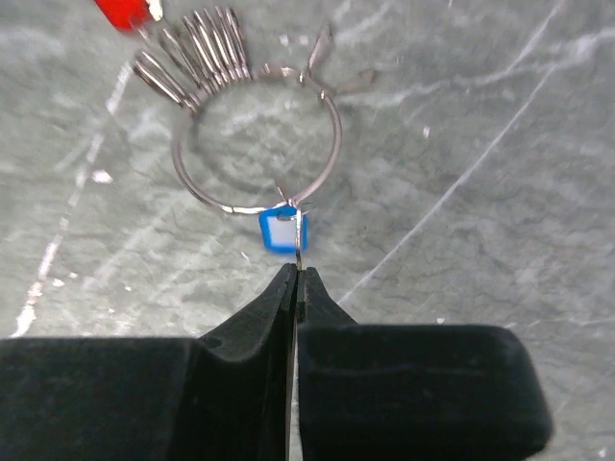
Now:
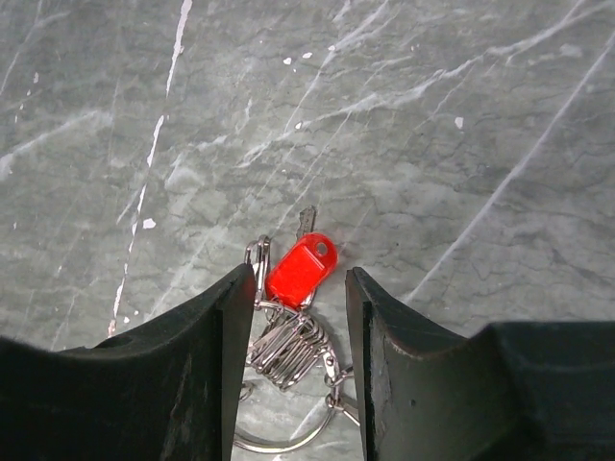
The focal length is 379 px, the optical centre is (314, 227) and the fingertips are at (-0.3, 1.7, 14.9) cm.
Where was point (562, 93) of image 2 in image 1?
[499, 125]
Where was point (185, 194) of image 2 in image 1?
[153, 151]
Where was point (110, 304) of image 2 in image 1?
[36, 264]
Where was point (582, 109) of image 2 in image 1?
[510, 140]
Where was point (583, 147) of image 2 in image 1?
[508, 169]
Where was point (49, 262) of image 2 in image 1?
out of view
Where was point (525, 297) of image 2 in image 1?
[456, 279]
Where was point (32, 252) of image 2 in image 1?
out of view
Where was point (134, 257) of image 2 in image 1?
[77, 213]
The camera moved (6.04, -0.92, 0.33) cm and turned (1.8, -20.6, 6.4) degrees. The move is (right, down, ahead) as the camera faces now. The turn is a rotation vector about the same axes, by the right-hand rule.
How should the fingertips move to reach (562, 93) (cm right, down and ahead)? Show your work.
In image 1: (499, 125)
Lens distortion: small
With the camera's turn undone = (499, 125) rotated by (-1.8, 20.6, -6.4) degrees = (693, 75)
Disparity in x = 693 - 562 = 131 px
Pixels from centre = 693 - 314 = 379 px
Depth = (focal length × move right - pixels from centre × move ahead) / disparity = (379 × 6.04 - 379 × 0.33) / 131 = (2289.16 - 125.07) / 131 = 2164.09 / 131 = 16.5 cm
Right of the camera = (x - centre x) × depth / focal length = (562 - 314) × 16.5 / 379 = 10.8 cm
Down from the camera = (y - centre y) × depth / focal length = (93 - 227) × 16.5 / 379 = -5.8 cm
Offset = (right, down, depth) - fingertips = (10.8, -5.8, 16.5) - (-0.3, 1.7, 14.9) = (11.1, -7.5, 1.6) cm
Would closing now pinch that exact spot? no
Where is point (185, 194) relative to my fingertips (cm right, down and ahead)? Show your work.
In image 1: (153, 151)
Lens distortion: small
With the camera's turn undone = (153, 151) rotated by (-1.8, 20.6, -6.4) degrees = (292, 179)
Disparity in x = 292 - 185 = 107 px
Pixels from centre = 292 - 314 = -22 px
Depth = (focal length × move right - pixels from centre × move ahead) / disparity = (379 × 6.04 - (-22) × 0.33) / 107 = (2289.16 - (-7.26)) / 107 = 2296.42 / 107 = 21.5 cm
Right of the camera = (x - centre x) × depth / focal length = (185 - 314) × 21.5 / 379 = -7.3 cm
Down from the camera = (y - centre y) × depth / focal length = (194 - 227) × 21.5 / 379 = -1.9 cm
Offset = (right, down, depth) - fingertips = (-7.3, -1.9, 21.5) - (-0.3, 1.7, 14.9) = (-7.0, -3.6, 6.6) cm
Would closing now pinch that exact spot? no
